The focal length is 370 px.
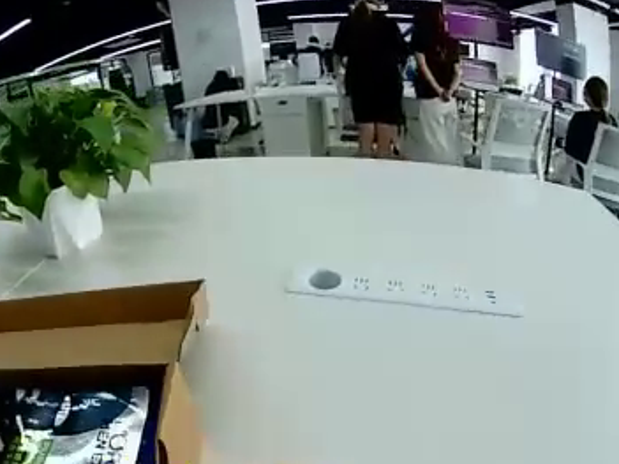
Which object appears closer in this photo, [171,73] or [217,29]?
[217,29]

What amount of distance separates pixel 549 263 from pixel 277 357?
0.443 metres

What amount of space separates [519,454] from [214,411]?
10.49 inches

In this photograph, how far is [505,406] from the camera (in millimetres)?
277

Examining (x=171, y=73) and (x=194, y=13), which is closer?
(x=194, y=13)

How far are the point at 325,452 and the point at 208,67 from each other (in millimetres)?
5586

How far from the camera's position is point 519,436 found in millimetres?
248

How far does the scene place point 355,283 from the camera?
0.456 meters

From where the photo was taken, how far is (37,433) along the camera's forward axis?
0.170 metres

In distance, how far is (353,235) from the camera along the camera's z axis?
57.5 cm

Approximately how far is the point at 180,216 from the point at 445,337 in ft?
1.691

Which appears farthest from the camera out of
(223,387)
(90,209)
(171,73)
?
(171,73)

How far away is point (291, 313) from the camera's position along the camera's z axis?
40.6 centimetres

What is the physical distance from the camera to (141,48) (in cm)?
502.6

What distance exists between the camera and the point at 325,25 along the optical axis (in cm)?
578.7

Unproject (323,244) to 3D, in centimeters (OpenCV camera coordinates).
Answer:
(2.1, 1.8, 54.9)

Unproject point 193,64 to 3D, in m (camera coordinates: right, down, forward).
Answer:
(-1.572, -2.553, 4.972)

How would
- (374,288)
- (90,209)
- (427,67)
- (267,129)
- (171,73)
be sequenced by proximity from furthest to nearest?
(171,73)
(267,129)
(427,67)
(90,209)
(374,288)

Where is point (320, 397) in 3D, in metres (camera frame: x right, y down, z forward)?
(0.013, 0.140, 0.297)

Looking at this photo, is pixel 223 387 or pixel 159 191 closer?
pixel 223 387

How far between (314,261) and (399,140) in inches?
99.07

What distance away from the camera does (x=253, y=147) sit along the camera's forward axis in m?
4.341

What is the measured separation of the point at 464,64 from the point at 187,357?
3347mm
